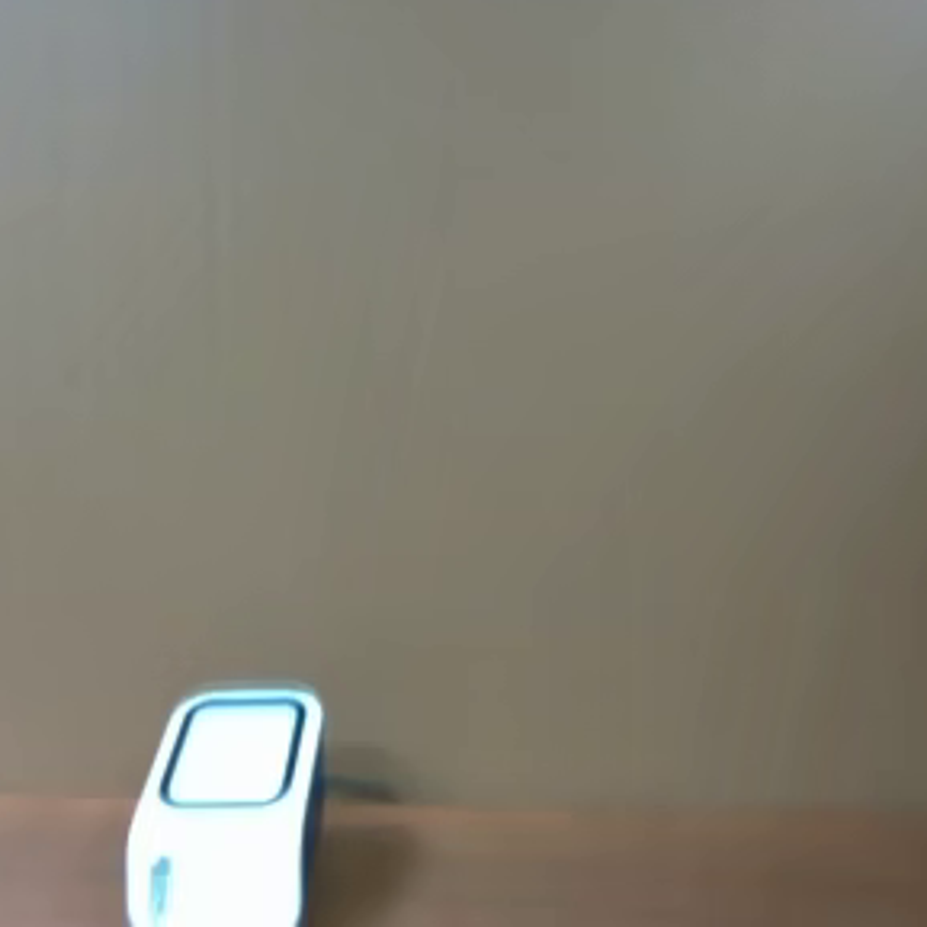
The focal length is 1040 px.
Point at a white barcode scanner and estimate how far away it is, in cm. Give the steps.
Position in the image: (222, 835)
Edges: (139, 806), (319, 806)
Span in pixels = 319 - 139 = 180 px
Physical span ≈ 9.3 cm
Distance from the camera = focal length * physical span / span in pixels = 1040 * 9.3 / 180 = 53.7 cm
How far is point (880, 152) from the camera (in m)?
0.582
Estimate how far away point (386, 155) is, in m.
0.615
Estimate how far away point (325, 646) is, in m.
0.651
